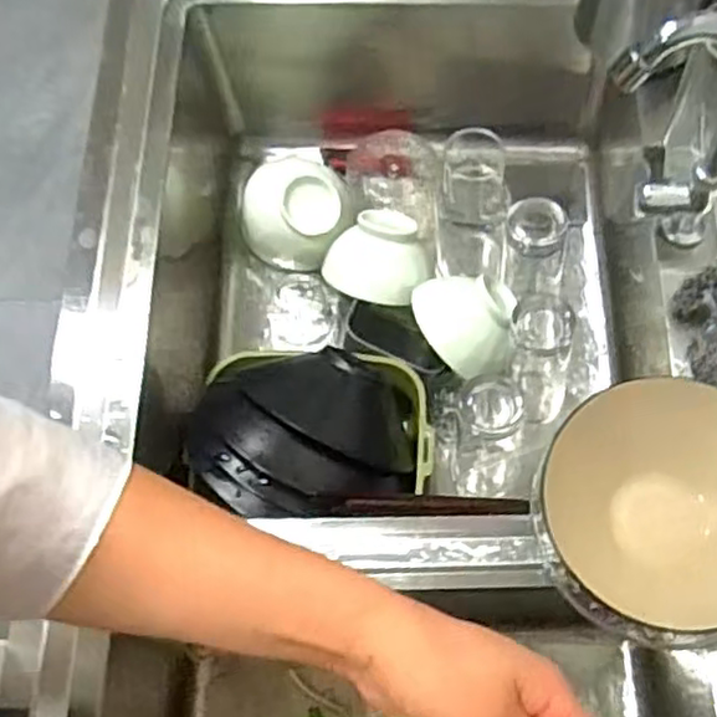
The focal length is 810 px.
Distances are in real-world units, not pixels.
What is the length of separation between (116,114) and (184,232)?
18.5 cm

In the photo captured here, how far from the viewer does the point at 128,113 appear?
0.743 metres

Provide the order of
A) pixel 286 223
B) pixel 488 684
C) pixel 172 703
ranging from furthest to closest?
pixel 286 223
pixel 172 703
pixel 488 684

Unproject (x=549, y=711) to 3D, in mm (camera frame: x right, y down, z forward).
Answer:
(83, 154, 328)

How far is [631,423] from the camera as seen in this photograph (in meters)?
0.537

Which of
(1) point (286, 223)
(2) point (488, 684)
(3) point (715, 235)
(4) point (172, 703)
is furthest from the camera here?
(1) point (286, 223)

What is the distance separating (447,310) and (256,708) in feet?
1.284

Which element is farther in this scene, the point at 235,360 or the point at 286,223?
the point at 286,223

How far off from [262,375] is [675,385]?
33.2cm

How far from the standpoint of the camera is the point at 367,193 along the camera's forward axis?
0.833 meters

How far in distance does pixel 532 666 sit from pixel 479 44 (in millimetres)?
797

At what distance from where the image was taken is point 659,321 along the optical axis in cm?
80.4

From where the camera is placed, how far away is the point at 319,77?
970 mm

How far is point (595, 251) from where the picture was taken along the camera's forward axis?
84.8 centimetres

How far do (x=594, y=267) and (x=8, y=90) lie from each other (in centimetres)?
132.9

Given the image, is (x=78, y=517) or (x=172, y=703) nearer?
(x=78, y=517)

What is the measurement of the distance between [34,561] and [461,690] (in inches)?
7.15

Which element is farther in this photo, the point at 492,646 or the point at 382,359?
the point at 382,359

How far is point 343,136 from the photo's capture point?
916 millimetres

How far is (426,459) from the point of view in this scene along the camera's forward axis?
27.60 inches

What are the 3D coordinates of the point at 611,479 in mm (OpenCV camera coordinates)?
(180, 85, 548)

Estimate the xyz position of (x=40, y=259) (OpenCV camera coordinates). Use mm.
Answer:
(-579, -173, 1661)

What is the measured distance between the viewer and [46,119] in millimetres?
1680
